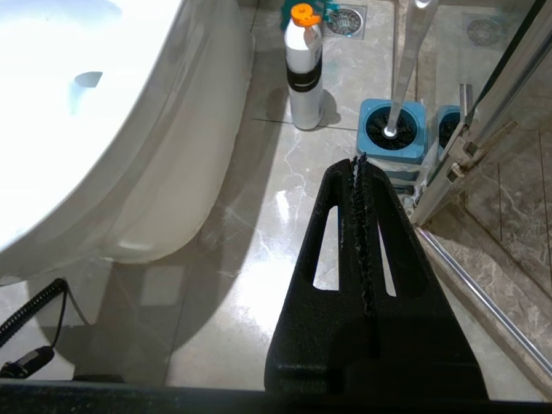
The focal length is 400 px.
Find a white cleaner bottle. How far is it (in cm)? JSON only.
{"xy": [303, 32], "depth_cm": 59.8}
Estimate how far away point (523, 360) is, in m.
0.594
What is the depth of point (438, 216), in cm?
67.5
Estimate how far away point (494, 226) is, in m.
0.688
